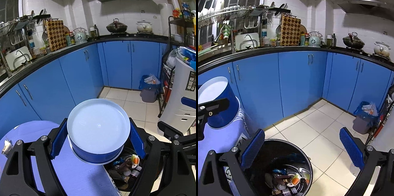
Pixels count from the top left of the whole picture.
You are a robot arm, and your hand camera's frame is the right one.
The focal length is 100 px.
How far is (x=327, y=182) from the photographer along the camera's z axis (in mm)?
481

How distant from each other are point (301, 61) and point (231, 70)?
24.77 inches

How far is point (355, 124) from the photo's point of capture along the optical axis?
902 millimetres

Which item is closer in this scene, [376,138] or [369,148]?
[369,148]

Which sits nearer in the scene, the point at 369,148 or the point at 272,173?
the point at 369,148

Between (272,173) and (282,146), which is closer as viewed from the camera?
(282,146)

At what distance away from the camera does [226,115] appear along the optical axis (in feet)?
0.364

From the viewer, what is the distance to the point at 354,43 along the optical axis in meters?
0.907

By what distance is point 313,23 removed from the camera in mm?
1269

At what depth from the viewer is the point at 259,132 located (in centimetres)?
10.0

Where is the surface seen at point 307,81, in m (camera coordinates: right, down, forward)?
(0.132, -0.187, 1.072)

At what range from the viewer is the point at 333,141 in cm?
82.3

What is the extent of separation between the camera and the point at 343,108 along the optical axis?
3.965 ft

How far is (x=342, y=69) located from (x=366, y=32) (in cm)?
84.9

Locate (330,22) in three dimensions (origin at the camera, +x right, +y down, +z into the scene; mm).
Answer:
(549, -1311, 1194)

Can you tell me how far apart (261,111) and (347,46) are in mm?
1369

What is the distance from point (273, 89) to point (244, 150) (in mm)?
789
